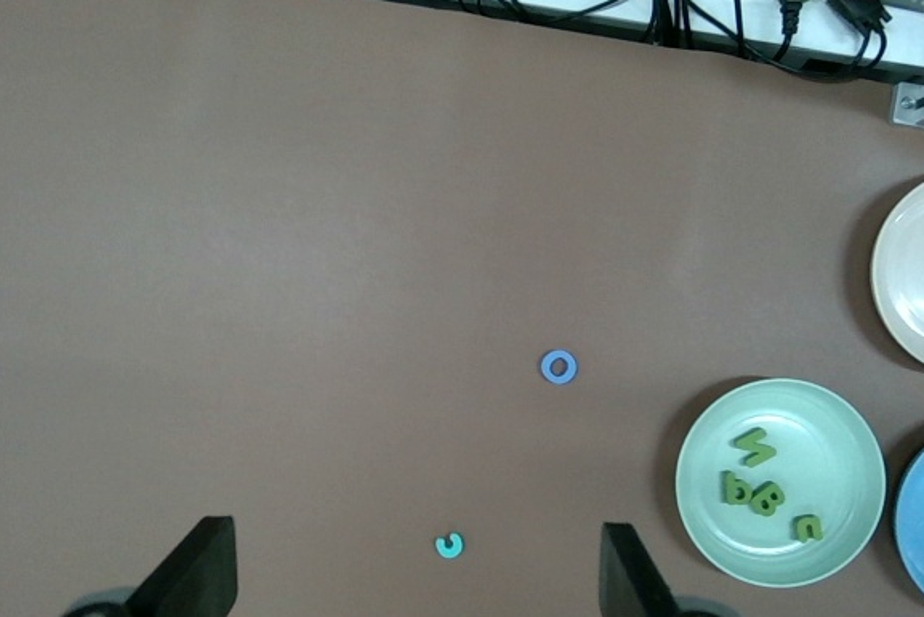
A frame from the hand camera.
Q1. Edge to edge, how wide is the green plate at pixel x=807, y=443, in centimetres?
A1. 19.7 centimetres.

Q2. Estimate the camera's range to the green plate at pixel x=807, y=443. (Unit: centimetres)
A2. 60.5 centimetres.

